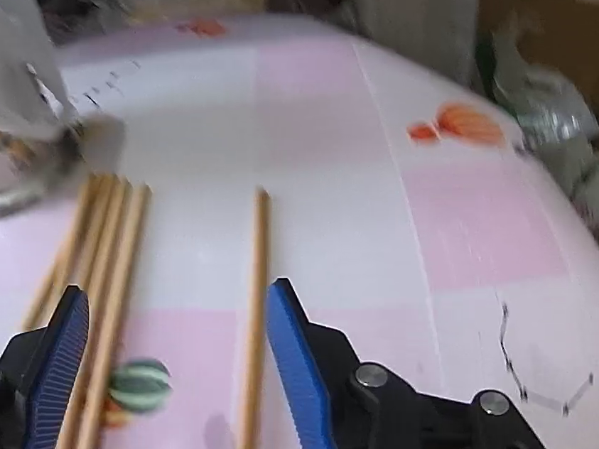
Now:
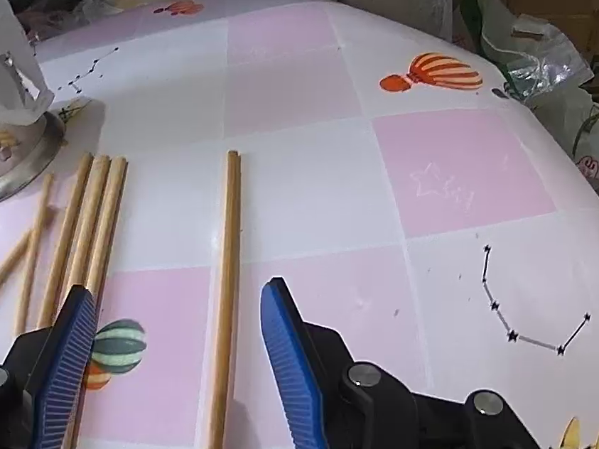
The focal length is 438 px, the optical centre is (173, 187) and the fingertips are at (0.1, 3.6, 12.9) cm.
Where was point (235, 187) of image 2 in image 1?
[264, 229]
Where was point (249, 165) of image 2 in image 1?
[279, 208]
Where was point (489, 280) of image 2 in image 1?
[505, 340]
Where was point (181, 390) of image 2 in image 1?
[206, 436]
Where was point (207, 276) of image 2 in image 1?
[234, 321]
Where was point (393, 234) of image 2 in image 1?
[419, 289]
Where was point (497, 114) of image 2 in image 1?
[518, 173]
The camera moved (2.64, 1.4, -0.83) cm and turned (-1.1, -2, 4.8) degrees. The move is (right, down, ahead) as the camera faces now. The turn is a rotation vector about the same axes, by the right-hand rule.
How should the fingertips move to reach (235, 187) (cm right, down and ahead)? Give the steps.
Match in image 1: (264, 229)
Lens distortion: small
Without the rotation = (264, 229) rotated by (1.1, 2, -4.8) degrees = (283, 212)
Parallax in x = 283 - 235 = 48 px
Pixels from centre = 283 - 173 = 110 px
Depth = (focal length × move right - pixels from centre × move ahead) / parallax = (438 × 2.64 - 110 × (-0.83)) / 48 = (1156.32 - (-91.3)) / 48 = 1247.62 / 48 = 26.0 cm
Right of the camera = (x - centre x) × depth / focal length = (235 - 173) × 26.0 / 438 = 3.7 cm
Down from the camera = (y - centre y) × depth / focal length = (187 - 187) × 26.0 / 438 = 0.0 cm
Offset = (right, down, depth) - fingertips = (3.7, 0.0, 26.0) - (0.1, 3.6, 12.9) = (3.6, -3.6, 13.1) cm
Between the fingers? no
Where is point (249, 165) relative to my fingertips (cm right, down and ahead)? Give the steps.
Match in image 1: (279, 208)
Lens distortion: small
Without the rotation = (279, 208) rotated by (1.1, 2, -4.8) degrees = (296, 190)
Parallax in x = 296 - 249 = 47 px
Pixels from centre = 296 - 173 = 123 px
Depth = (focal length × move right - pixels from centre × move ahead) / parallax = (438 × 2.64 - 123 × (-0.83)) / 47 = (1156.32 - (-102.09)) / 47 = 1258.41 / 47 = 26.8 cm
Right of the camera = (x - centre x) × depth / focal length = (249 - 173) × 26.8 / 438 = 4.7 cm
Down from the camera = (y - centre y) × depth / focal length = (165 - 187) × 26.8 / 438 = -1.3 cm
Offset = (right, down, depth) - fingertips = (4.7, -1.3, 26.8) - (0.1, 3.6, 12.9) = (4.6, -4.9, 13.9) cm
Between the fingers? no
